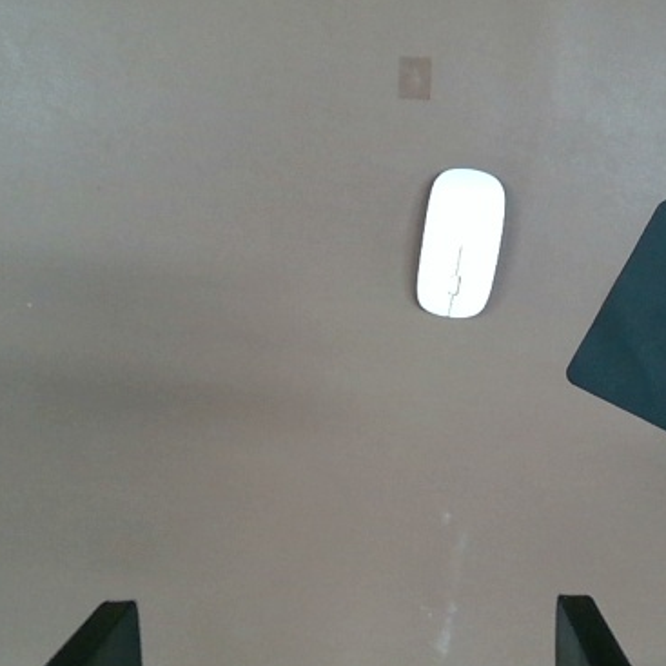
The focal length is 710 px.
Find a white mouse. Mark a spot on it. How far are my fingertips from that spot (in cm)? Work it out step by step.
Where the fingertips would meet: pixel (351, 611), depth ≈ 16.4 cm
White mouse: pixel (465, 209), depth ≈ 52.3 cm
Forward = object depth - fingertip depth = 52.3 - 16.4 = 35.9 cm
Right of the fingertips ≈ 6.2 cm
Down from the fingertips ≈ -16.3 cm
Total distance = √(forward² + right² + down²) = √(35.9² + 6.2² + (-16.3)²) = 39.9 cm
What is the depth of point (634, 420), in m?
0.578
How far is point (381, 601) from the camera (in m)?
0.614
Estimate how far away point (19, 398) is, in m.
0.571
